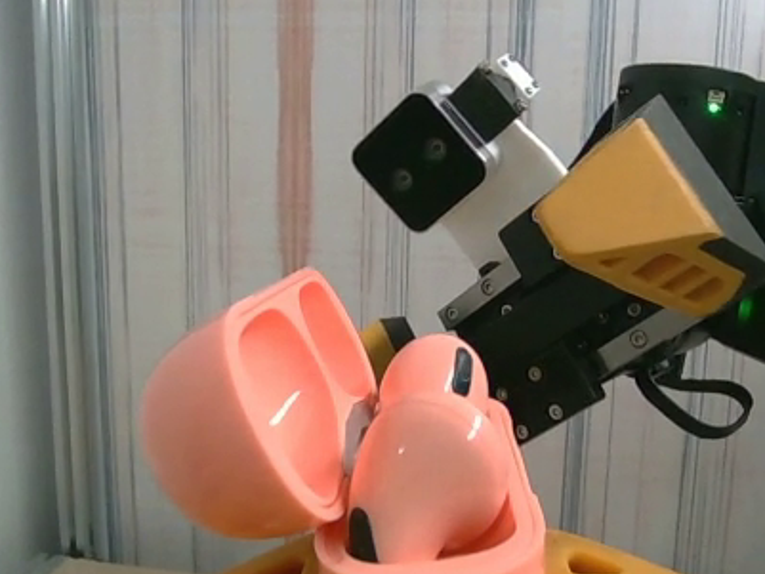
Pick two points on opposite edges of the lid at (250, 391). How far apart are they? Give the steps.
Actual span ≈ 2.2 cm
Edge pixels: (214, 319), (317, 524)
Span in the image = sqrt((317 - 214)^2 + (524 - 319)^2) = 229 px
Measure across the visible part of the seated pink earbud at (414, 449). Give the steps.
Actual span ≈ 1.4 cm
Edge pixels: (363, 444), (508, 459)
Span in the image = sqrt((508 - 363)^2 + (459 - 444)^2) = 146 px
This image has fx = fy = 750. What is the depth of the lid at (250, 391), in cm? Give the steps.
Distance = focal length * actual span / span in the image = 750 * 2.2 / 229 = 7.2 cm
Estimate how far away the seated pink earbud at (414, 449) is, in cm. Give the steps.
Distance = focal length * actual span / span in the image = 750 * 1.4 / 146 = 7.2 cm
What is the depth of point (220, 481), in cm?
6.9
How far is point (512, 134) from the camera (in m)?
0.270
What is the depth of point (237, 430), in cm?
6.6
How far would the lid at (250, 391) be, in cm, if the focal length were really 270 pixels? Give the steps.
Distance = focal length * actual span / span in the image = 270 * 2.2 / 229 = 2.6 cm
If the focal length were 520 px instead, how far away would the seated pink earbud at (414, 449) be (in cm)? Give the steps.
Distance = focal length * actual span / span in the image = 520 * 1.4 / 146 = 5.0 cm
